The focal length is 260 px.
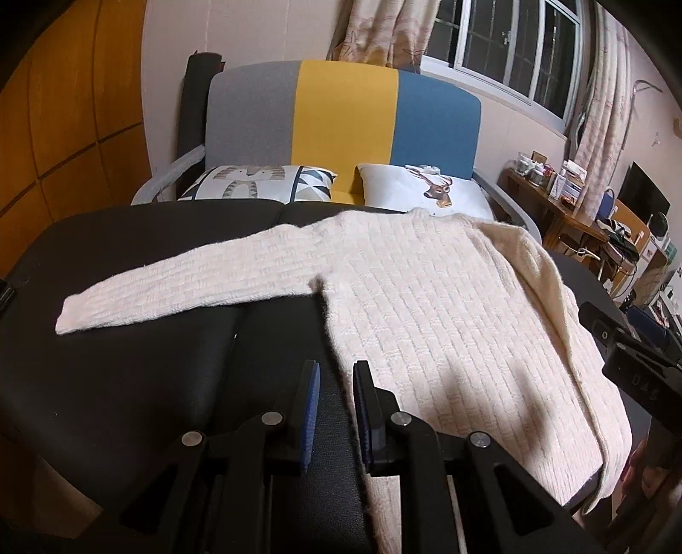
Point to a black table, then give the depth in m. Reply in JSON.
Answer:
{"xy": [128, 362], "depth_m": 0.215}

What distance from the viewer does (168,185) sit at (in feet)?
2.163

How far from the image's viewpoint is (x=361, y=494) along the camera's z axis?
160 millimetres

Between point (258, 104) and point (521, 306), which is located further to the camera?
point (258, 104)

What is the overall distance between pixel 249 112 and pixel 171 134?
2.045 feet

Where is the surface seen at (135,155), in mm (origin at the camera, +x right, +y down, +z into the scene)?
(-1085, -772, 948)

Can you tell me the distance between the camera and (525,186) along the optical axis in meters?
0.973

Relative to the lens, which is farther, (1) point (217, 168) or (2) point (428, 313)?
(1) point (217, 168)

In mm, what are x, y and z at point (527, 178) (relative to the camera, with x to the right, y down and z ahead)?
(1007, -626, 992)

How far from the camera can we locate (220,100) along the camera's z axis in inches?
29.49

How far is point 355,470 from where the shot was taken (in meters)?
0.176

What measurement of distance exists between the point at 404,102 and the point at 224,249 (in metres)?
0.901

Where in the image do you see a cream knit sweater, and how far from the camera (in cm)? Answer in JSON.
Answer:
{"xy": [426, 307], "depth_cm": 29.9}

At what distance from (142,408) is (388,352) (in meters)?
0.251

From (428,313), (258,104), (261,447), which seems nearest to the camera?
(261,447)

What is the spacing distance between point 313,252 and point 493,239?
34.2 centimetres

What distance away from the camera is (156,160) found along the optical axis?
3.615ft

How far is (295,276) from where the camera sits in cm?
31.2

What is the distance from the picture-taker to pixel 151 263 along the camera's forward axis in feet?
1.097
